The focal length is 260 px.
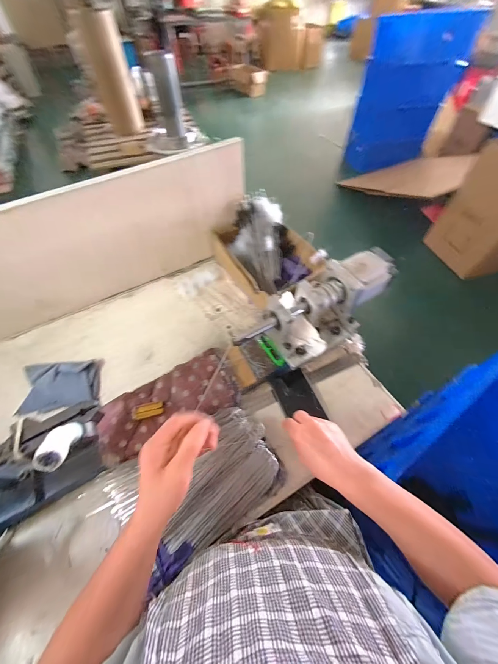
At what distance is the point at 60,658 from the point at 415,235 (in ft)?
8.851

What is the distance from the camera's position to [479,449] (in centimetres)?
66.8

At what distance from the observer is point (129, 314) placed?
2.214ft

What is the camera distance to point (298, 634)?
7.86 inches

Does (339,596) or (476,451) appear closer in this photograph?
(339,596)

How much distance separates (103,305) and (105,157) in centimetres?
229.3

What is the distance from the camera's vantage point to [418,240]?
214.3cm

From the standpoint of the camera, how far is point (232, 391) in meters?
0.490

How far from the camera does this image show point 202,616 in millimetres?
216

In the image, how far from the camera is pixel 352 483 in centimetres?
33.3

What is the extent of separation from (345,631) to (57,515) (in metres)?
0.479

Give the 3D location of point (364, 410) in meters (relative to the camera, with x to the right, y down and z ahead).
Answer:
(0.234, 0.159, 0.527)

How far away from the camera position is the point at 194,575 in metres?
0.264

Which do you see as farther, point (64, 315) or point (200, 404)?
point (64, 315)

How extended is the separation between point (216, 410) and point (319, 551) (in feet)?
0.905

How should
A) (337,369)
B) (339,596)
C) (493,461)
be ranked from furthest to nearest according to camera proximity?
(493,461) → (337,369) → (339,596)

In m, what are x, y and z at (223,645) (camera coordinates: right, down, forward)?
(-0.019, 0.232, 0.193)

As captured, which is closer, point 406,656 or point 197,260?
point 406,656

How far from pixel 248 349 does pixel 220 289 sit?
24.3 cm

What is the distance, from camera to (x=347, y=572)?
0.258 m

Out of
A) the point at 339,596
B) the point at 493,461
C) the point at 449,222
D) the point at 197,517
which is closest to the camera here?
the point at 339,596

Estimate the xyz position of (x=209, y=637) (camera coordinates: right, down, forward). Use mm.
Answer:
(-31, 235, 200)
